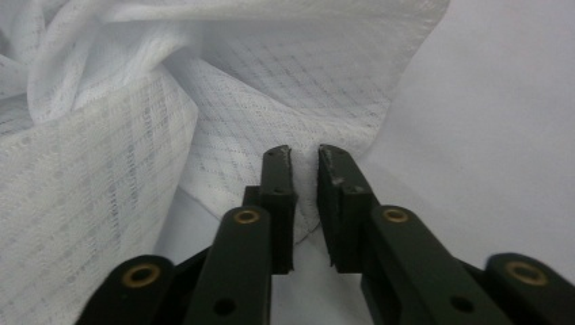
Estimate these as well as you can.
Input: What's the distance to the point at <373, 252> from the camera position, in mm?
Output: 67
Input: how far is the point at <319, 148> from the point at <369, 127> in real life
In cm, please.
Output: 3
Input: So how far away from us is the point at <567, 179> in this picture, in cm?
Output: 11
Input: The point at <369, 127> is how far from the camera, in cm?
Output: 11
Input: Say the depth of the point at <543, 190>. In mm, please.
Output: 105
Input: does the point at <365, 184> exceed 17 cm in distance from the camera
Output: no
